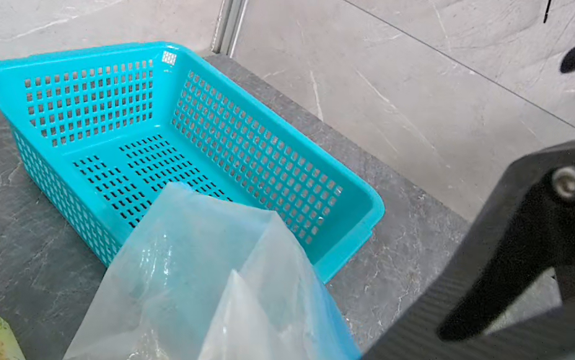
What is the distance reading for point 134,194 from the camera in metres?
0.47

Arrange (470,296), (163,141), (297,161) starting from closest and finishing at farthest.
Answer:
1. (470,296)
2. (297,161)
3. (163,141)

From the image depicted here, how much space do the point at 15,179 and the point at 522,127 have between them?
0.72 metres

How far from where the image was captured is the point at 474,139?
74.2 cm

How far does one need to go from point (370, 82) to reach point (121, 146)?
47.5cm

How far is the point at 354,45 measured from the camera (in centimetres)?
78.9

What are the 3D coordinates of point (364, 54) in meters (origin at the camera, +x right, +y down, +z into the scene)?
(0.136, -0.216, 0.785)

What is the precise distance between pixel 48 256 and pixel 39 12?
12.96 inches

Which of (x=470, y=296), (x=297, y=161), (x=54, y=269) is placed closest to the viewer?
(x=470, y=296)

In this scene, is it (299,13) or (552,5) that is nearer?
(552,5)

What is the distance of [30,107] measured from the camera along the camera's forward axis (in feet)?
1.38

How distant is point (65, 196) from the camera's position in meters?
0.36

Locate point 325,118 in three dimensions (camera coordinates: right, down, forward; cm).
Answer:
(7.3, -11.8, 86.3)

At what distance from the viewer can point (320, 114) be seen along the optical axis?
2.842 ft

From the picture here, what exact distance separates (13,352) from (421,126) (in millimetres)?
694

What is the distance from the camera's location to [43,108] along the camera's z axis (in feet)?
1.41

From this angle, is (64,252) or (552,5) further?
(552,5)

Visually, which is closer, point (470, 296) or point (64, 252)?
point (470, 296)

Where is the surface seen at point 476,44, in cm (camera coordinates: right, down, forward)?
(29.5, -20.1, 69.4)

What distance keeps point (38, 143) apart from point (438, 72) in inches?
24.86

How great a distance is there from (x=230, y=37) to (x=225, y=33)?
13mm

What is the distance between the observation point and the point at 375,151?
2.744 feet

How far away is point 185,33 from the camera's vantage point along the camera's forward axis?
2.614ft
